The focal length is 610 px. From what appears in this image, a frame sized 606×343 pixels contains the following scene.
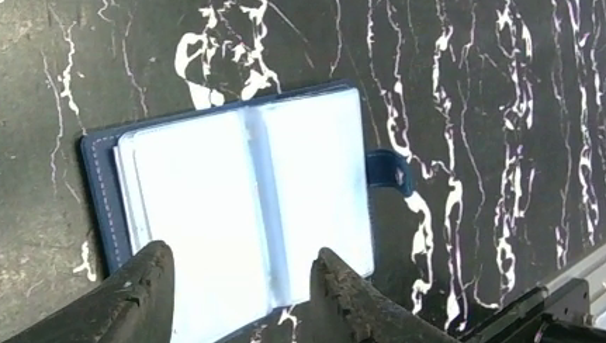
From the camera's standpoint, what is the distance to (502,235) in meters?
0.46

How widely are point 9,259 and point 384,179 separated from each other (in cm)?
19.9

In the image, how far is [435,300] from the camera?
0.40 metres

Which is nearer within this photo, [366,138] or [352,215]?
[352,215]

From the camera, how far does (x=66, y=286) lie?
0.728 ft

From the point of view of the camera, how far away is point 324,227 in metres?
0.30

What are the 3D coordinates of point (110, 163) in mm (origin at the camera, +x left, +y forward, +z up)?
(73, 226, 3)

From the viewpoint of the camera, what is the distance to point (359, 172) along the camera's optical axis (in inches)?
12.29

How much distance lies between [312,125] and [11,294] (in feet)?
0.49

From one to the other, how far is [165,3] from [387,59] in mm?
152

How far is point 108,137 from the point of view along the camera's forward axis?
22.8cm

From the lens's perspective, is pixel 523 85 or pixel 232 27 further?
pixel 523 85

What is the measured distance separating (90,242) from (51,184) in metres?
0.03

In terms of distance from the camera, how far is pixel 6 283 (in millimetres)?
206

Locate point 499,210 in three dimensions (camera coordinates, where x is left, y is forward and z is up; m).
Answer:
(-0.143, 0.459, -0.029)

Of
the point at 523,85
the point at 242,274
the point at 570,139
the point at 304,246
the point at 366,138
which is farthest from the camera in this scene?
the point at 570,139

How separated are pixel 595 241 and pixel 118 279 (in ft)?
1.88

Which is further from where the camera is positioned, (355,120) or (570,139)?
(570,139)

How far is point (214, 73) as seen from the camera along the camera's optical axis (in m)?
0.27

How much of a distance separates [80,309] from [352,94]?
223 mm

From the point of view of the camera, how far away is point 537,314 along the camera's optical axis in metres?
0.49

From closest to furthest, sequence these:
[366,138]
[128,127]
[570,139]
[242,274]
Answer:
1. [128,127]
2. [242,274]
3. [366,138]
4. [570,139]

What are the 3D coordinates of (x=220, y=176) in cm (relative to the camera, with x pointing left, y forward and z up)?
(3.6, 25.8, -0.2)
